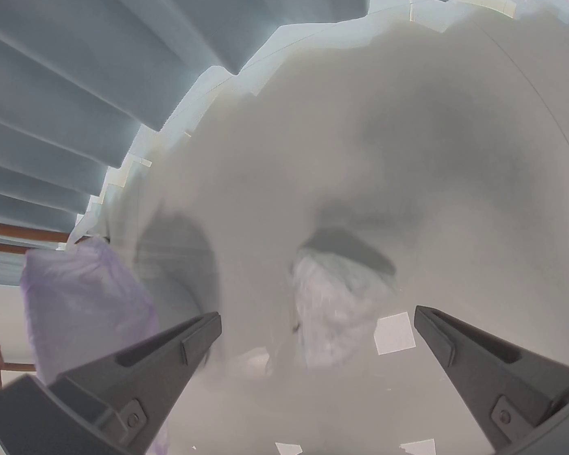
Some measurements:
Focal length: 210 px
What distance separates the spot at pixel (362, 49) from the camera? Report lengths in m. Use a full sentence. The spot at pixel (362, 49) lies at roughly 0.251 metres from the camera.
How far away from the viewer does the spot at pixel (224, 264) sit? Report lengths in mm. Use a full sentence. The camera is separated from the spot at pixel (224, 264) by 308 millimetres.
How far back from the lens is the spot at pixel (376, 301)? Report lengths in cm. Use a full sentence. The distance from the camera to the spot at pixel (376, 301) is 17.4 centimetres.
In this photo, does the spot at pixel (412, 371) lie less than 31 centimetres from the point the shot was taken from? Yep
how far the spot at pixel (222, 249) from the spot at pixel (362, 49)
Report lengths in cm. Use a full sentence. Going straight from the spot at pixel (222, 249) to the spot at pixel (362, 49) covers 38.2 centimetres.
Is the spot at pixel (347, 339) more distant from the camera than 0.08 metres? Yep
